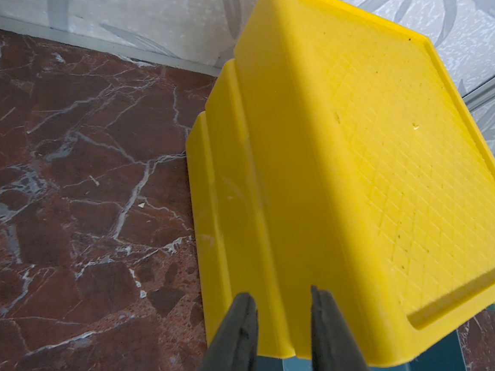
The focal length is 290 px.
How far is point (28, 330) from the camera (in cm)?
21.6
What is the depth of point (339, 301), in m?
0.126
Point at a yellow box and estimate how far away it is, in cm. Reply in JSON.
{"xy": [352, 193], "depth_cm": 13.2}
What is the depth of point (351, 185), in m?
0.133
